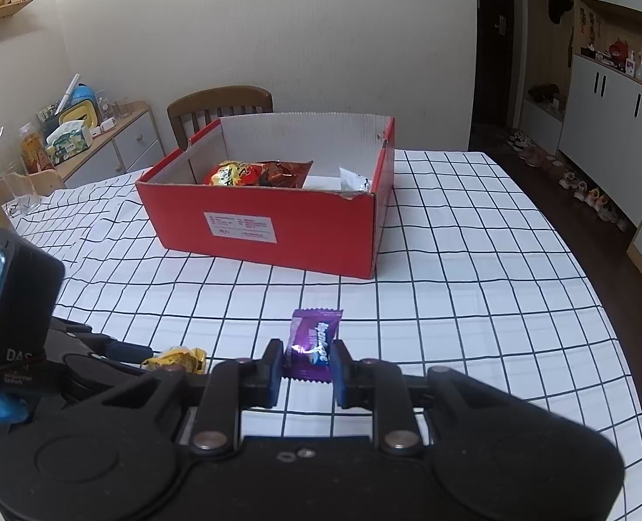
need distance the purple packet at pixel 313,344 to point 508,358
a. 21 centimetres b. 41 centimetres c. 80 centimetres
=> a
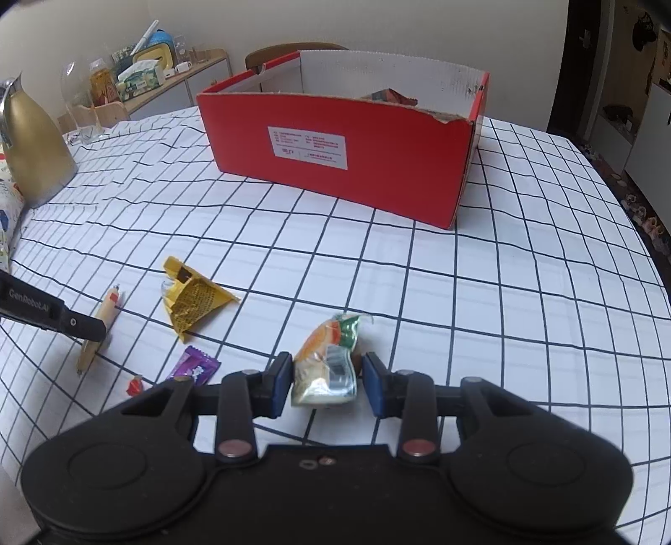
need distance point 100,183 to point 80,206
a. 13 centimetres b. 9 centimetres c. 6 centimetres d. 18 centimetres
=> c
